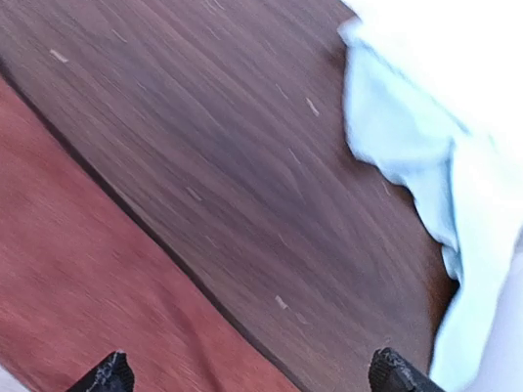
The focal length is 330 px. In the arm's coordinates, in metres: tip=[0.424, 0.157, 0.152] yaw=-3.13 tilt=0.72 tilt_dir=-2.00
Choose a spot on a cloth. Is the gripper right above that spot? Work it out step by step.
Cloth: at (50, 274)
Spot straight below the gripper: (183, 315)
Offset right in the picture ≈ -0.095 m
Offset up in the picture ≈ 0.026 m
Picture right, in the arm's axes = (cos(yaw), sin(yaw)) = (cos(-3.13), sin(-3.13)) = (-1.000, -0.012)
Picture up, in the arm's axes = (-sin(yaw), cos(yaw)) = (0.012, -1.000)
Move = offset right × picture right + offset up × picture up = -0.095 × (-1.000, -0.012) + 0.026 × (0.012, -1.000) = (0.095, -0.025) m
Goal = tip + move = (0.424, 0.157) + (0.095, -0.025) = (0.519, 0.132) m
Length of the move = √(0.095² + (-0.025)²) = 0.098 m
Lined up (within 0.02 m)? 0.098 ≥ 0.02, so no
